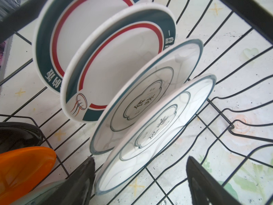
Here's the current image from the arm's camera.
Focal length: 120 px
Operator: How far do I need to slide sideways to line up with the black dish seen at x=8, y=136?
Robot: 19.2 centimeters left.
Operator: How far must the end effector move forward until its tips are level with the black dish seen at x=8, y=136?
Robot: Approx. 6.8 centimeters.
